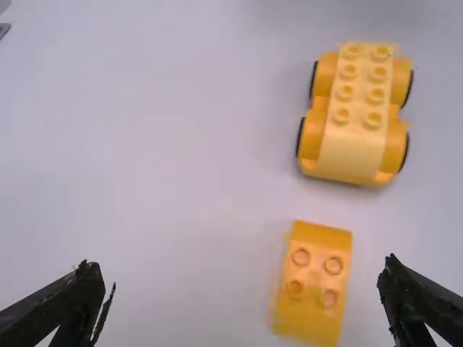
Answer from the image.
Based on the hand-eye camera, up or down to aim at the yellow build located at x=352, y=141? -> up
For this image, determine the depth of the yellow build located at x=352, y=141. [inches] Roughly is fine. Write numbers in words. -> six inches
